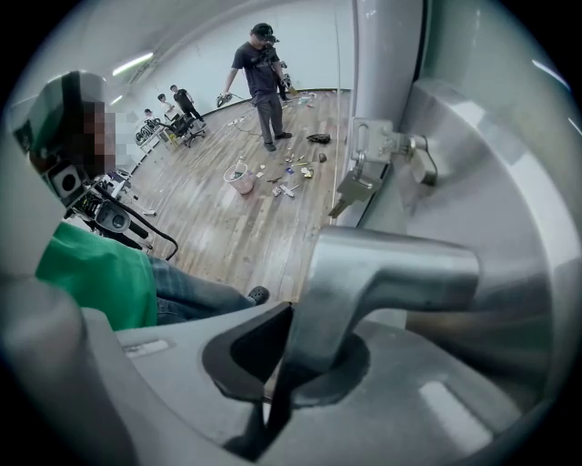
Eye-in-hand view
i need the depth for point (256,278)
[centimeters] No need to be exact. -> 107cm
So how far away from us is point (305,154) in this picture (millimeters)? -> 1583mm
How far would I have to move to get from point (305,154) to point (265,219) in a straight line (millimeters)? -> 1009mm
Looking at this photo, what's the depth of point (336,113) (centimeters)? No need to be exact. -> 199cm
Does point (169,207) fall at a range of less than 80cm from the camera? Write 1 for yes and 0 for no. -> 0
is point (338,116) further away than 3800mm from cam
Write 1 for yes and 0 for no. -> 0
